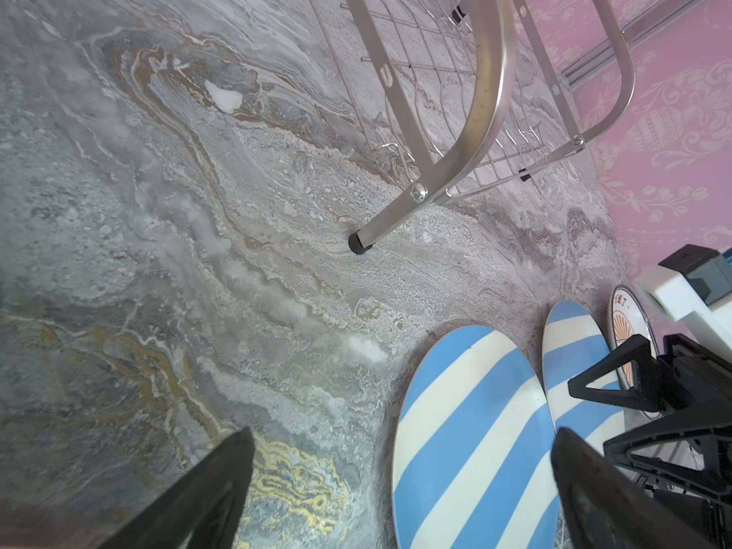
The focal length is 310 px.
**Question:** Vertical offset of the dish rack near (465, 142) w.r.t. gripper axis, end-effector frame. Report lengths in millimeters.
**Answer:** Shift 73 mm up to line up.

**Question:** The dish rack: still ahead of the fingertips after they advance 47 mm in the direction they face?
**Answer:** yep

**Question:** How far should the hand move laterally to line up with the dish rack, in millimeters?
**Answer:** Approximately 28 mm right.

